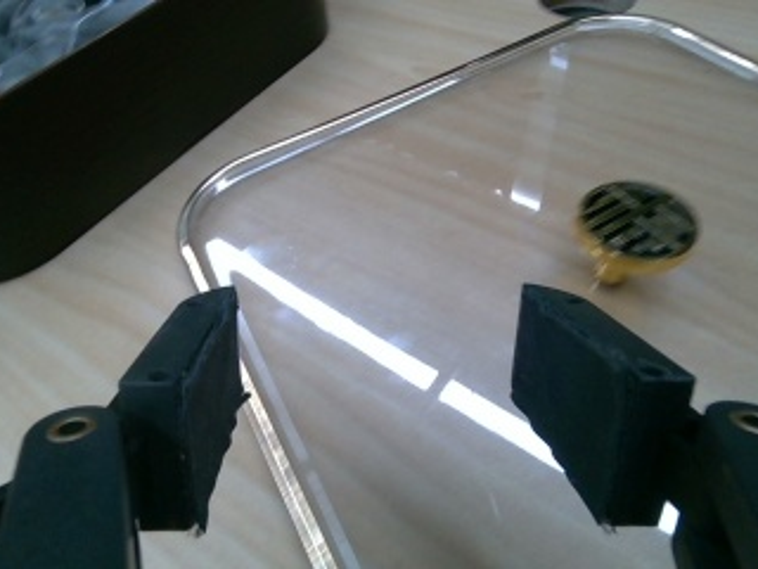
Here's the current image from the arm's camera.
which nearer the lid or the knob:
the knob
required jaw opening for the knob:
3.2 cm
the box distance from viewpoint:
19.5 cm
